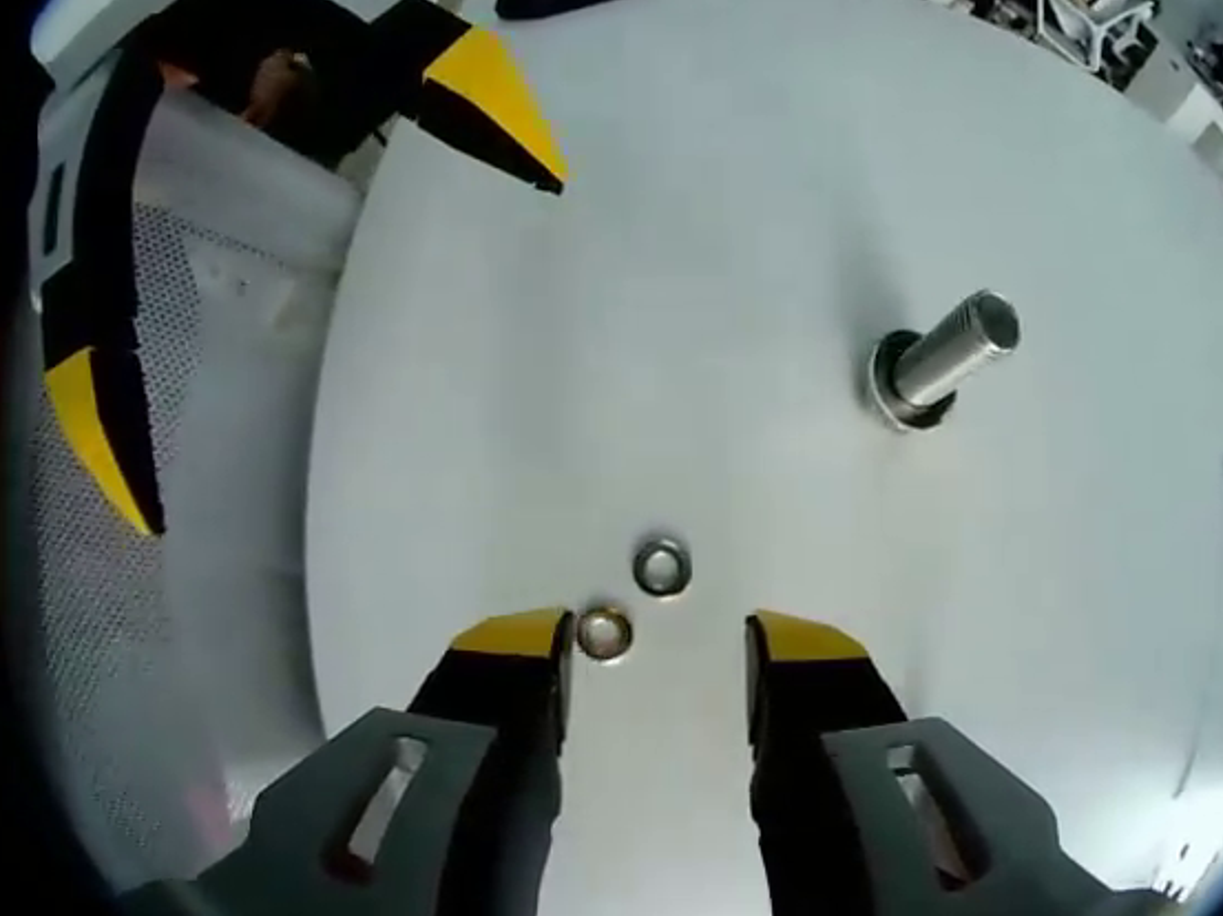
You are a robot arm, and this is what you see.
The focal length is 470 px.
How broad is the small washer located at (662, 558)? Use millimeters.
That'd be about 19 millimeters.

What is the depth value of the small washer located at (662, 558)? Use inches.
Approximately 5.8 inches.

